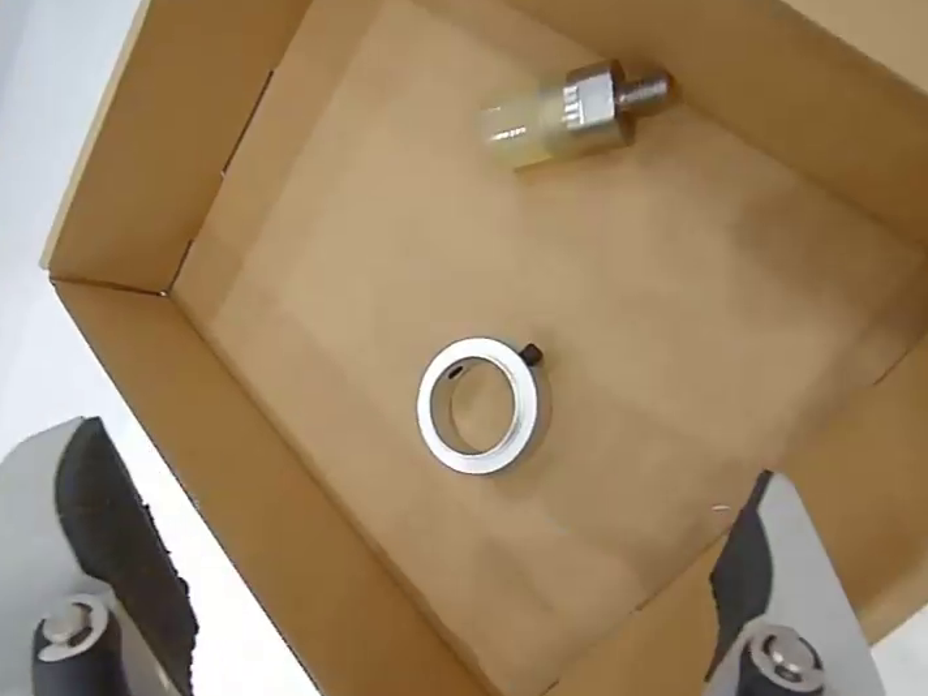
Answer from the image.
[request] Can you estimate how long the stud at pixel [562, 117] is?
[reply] 6.4 centimeters
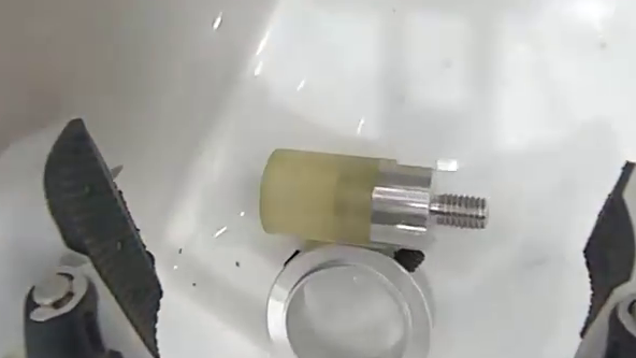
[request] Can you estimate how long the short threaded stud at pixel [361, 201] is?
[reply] 7.0 centimeters
